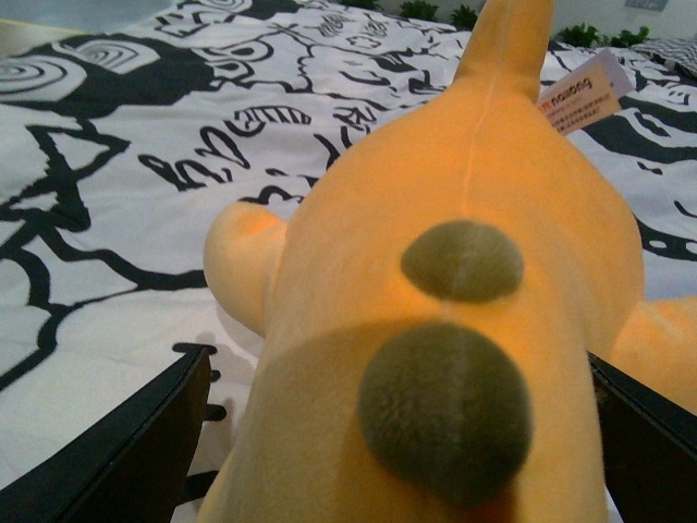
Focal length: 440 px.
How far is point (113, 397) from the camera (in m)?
0.17
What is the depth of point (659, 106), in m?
0.69
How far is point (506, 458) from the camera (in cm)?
6.1
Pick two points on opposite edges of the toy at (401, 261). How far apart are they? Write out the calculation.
Physical span ≈ 15.5 cm
Endpoints: (205, 261), (642, 261)
Span in pixels = 642 - 205 = 437 px
